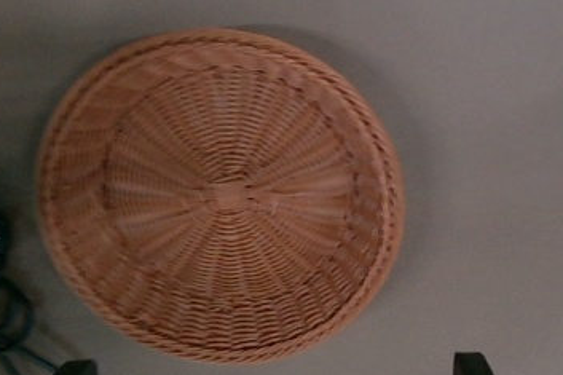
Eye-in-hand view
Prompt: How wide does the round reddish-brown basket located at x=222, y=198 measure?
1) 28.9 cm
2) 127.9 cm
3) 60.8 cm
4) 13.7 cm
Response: 1) 28.9 cm

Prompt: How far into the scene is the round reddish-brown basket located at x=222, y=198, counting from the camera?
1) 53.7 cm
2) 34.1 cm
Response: 1) 53.7 cm

